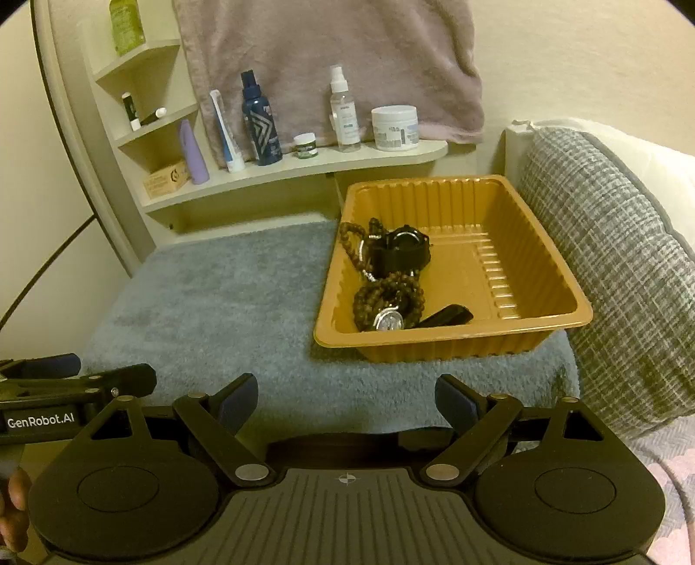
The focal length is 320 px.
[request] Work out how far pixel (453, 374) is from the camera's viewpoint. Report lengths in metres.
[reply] It's 0.263 m away.
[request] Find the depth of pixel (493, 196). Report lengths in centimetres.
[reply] Close to 38.2 cm.
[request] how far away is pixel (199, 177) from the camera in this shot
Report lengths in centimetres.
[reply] It's about 45.4 cm away.
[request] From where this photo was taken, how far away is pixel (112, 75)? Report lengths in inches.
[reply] 12.7 in from the camera.
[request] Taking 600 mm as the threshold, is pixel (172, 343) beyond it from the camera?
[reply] nope
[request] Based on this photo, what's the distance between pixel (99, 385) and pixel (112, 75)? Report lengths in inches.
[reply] Somewhere around 20.7 in.
